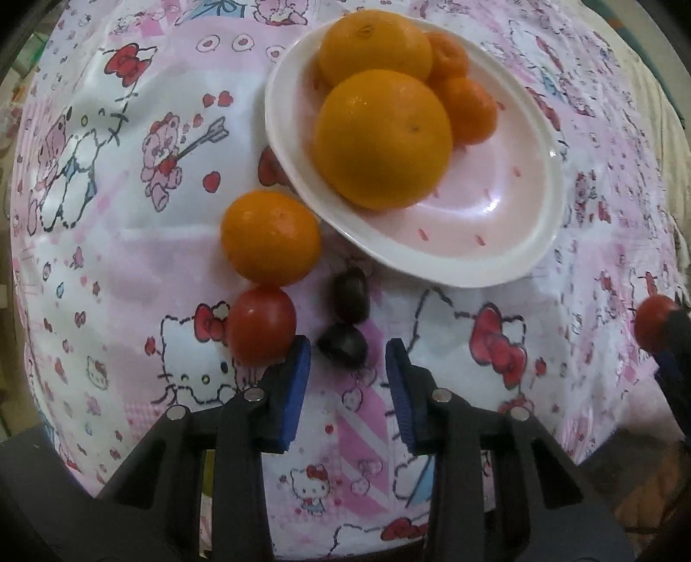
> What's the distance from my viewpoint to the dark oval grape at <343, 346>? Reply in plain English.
Around 11.6 cm.
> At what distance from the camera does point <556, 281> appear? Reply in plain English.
14.3 cm from the camera.
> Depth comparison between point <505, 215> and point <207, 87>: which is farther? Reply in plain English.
Farther: point <505, 215>
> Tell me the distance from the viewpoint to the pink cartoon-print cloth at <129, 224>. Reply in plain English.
9.8 cm.
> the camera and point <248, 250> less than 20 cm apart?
yes
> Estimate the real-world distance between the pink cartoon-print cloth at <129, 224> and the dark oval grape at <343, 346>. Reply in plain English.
Close to 12.2 cm.
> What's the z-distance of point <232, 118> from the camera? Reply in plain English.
It's 10.6 cm away.
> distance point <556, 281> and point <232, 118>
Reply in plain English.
Estimated: 22.1 cm.
